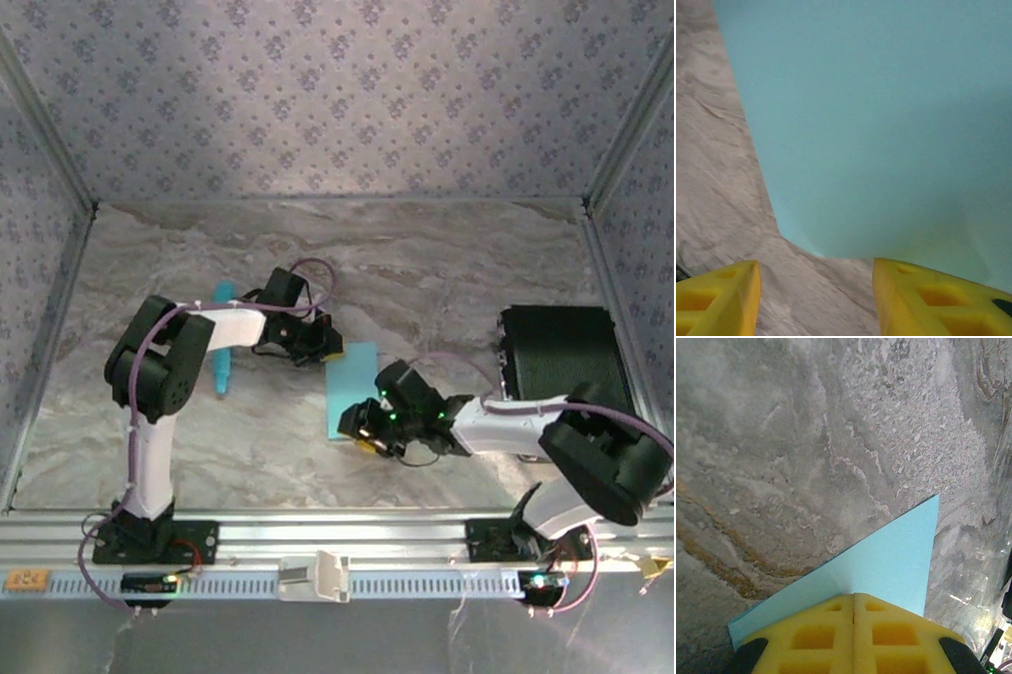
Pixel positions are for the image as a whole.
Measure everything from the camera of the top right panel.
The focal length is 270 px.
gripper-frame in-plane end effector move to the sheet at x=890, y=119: right 1.9cm / up 5.3cm
